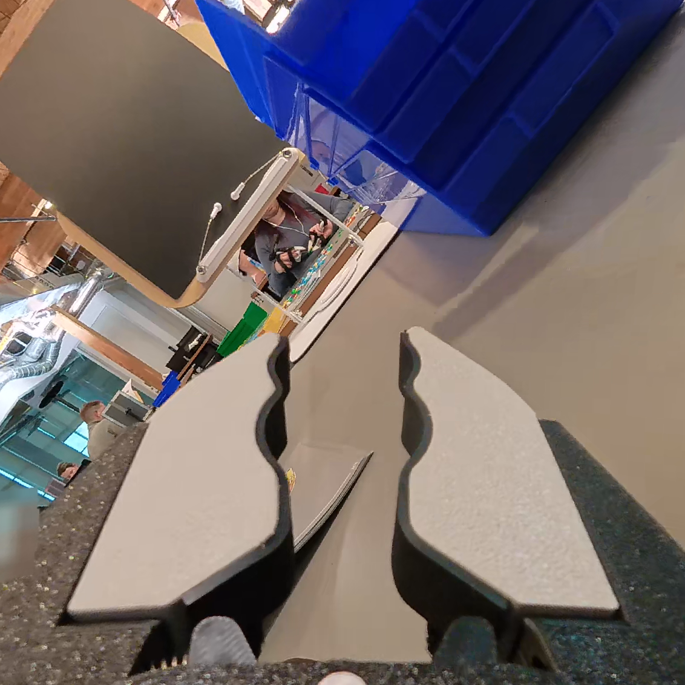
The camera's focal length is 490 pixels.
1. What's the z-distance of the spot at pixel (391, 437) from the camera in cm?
The depth is 26.7 cm.
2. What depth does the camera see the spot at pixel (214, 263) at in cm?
The spot at pixel (214, 263) sits about 66.3 cm away.
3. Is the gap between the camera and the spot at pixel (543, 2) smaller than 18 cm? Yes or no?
no
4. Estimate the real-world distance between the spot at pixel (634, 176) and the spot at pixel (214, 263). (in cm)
approx 52.8 cm
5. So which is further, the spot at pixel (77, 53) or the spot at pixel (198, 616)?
The spot at pixel (77, 53) is the farther one.
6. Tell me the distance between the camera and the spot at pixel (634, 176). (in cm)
Estimated at 23.5 cm.
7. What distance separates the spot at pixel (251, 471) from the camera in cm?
I'd estimate 8.1 cm.
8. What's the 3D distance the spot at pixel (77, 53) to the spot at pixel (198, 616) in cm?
86.4 cm
